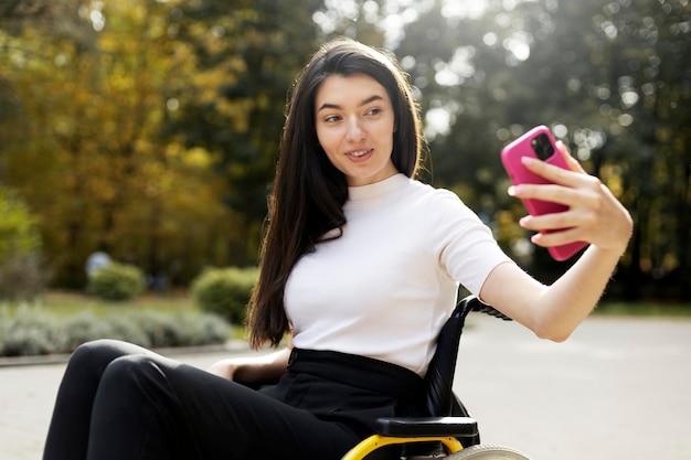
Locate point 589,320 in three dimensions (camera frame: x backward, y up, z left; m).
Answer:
(-18.38, -1.93, -5.20)

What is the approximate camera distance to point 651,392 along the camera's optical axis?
319 inches

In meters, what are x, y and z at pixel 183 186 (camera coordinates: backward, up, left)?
(-27.12, 1.35, 5.08)

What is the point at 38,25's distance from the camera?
17141 millimetres

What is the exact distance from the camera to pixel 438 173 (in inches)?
1011

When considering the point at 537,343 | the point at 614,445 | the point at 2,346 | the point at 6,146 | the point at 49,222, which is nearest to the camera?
the point at 614,445

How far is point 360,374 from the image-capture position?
7.29 feet

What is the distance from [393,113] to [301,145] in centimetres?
29

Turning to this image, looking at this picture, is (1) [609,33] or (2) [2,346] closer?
(2) [2,346]

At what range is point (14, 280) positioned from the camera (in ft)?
51.3

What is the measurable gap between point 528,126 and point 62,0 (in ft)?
43.5

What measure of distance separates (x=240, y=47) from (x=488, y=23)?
7.59 metres

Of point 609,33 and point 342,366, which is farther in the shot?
point 609,33

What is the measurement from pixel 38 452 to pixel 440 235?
3.08 m

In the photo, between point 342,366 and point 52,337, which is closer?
point 342,366

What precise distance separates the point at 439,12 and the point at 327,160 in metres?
24.5

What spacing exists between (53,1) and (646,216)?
20.0m

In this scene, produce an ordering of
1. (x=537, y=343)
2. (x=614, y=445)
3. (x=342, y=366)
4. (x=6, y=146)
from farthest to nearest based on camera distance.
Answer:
(x=6, y=146) → (x=537, y=343) → (x=614, y=445) → (x=342, y=366)

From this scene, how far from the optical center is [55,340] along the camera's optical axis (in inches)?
360

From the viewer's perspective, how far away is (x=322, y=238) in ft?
8.16

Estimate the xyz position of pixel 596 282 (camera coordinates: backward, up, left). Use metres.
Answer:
(-1.68, -0.10, -0.49)

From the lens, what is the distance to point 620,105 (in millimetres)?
24766

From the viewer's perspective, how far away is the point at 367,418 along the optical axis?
7.06ft
